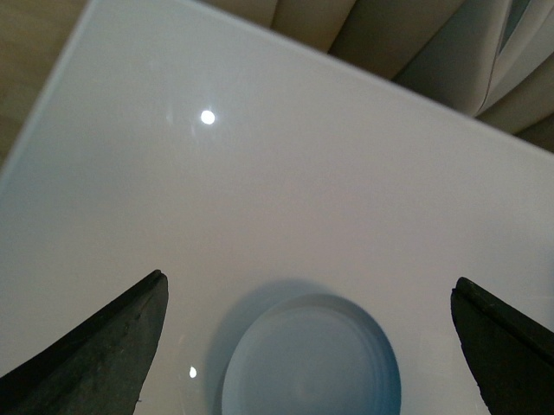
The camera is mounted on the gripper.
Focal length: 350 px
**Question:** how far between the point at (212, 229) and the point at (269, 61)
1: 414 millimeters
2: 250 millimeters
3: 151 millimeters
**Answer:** 2

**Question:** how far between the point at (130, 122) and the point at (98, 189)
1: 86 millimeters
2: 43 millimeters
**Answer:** 1

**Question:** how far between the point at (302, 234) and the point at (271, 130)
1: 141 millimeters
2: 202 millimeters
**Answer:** 1

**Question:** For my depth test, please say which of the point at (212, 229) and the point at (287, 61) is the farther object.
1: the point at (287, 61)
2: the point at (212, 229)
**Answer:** 1

